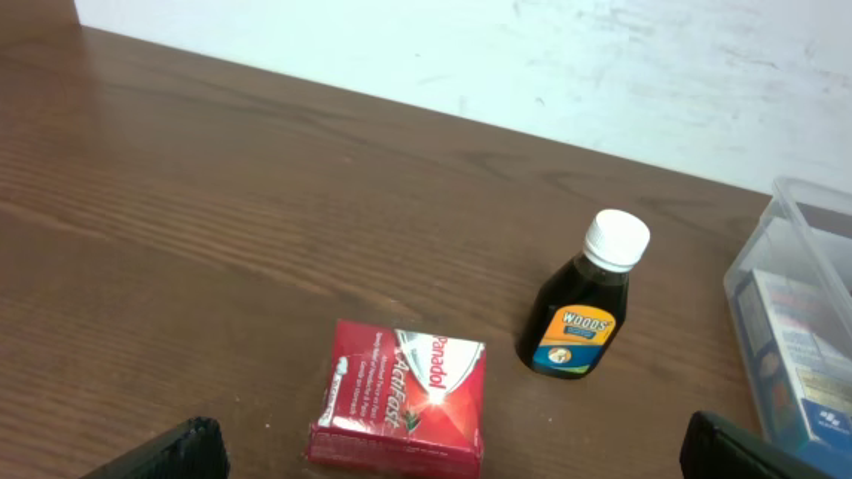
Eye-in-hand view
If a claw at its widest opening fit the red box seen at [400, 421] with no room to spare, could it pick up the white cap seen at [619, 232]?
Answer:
Yes.
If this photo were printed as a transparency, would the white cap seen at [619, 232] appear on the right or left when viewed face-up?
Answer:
Right.
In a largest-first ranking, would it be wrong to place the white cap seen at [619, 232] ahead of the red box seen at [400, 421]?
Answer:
Yes.
